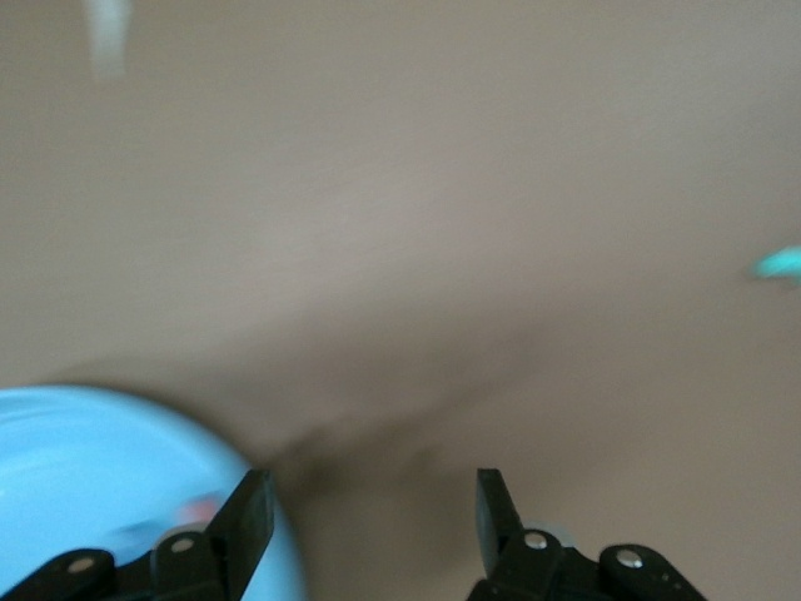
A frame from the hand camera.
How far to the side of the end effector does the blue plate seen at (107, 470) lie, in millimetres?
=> Left by 121 mm.
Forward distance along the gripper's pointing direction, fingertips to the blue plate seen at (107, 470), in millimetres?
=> 46 mm.
